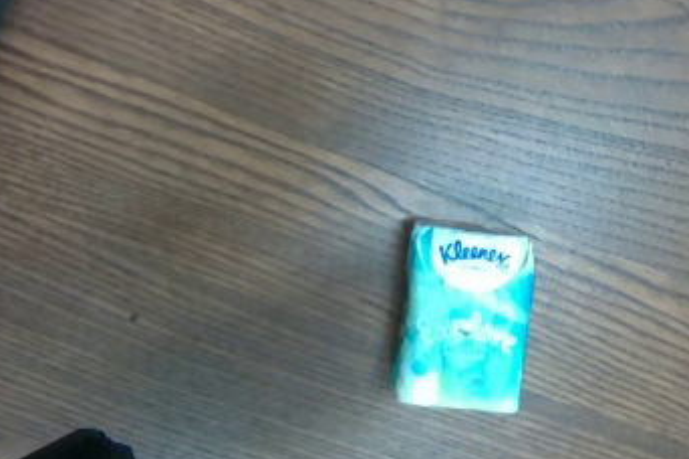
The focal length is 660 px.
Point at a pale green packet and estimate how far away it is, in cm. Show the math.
Position in the image: (462, 355)
Opposite edges: (456, 407), (475, 233)
Size in pixels = sqrt((475 - 456)^2 + (407 - 233)^2) = 175 px
True size: about 7.2 cm
Depth = focal length * true size / size in pixels = 660 * 7.2 / 175 = 27.2 cm
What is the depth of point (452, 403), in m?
0.270
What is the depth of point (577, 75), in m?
0.299
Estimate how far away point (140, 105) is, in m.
0.275
